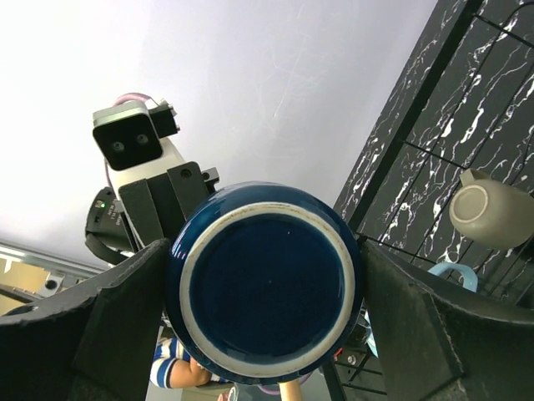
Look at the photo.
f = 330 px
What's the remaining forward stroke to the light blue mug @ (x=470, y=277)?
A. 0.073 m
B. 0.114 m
A. 0.073 m
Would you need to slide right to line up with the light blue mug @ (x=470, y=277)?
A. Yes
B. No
A. Yes
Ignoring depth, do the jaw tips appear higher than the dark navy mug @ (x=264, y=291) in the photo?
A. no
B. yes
B. yes
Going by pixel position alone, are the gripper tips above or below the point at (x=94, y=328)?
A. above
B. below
A. above
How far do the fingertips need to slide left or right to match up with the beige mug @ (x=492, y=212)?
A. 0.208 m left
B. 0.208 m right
B. 0.208 m right
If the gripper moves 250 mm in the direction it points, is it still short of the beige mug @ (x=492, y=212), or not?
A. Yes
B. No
B. No
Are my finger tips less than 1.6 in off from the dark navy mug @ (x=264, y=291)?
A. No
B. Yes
B. Yes
